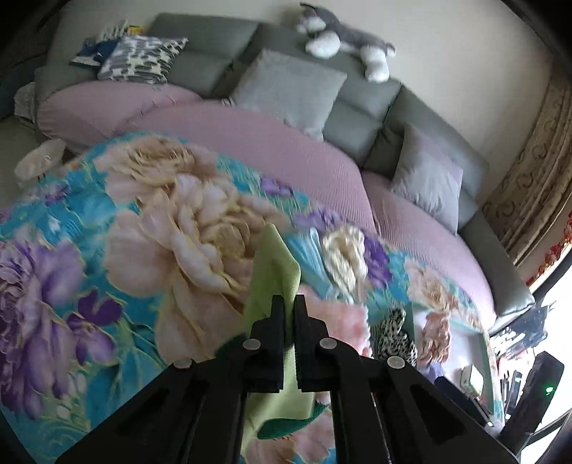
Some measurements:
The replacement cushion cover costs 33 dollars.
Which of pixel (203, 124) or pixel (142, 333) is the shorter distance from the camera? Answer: pixel (142, 333)
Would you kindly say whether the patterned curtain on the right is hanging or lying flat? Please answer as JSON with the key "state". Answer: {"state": "hanging"}
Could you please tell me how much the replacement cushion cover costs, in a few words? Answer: 33 dollars
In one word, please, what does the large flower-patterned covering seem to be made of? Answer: Fabric
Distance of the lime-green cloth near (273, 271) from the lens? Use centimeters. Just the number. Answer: 14.3
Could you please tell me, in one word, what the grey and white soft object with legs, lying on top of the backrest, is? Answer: Toy
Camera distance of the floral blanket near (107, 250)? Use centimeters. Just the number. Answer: 17.9
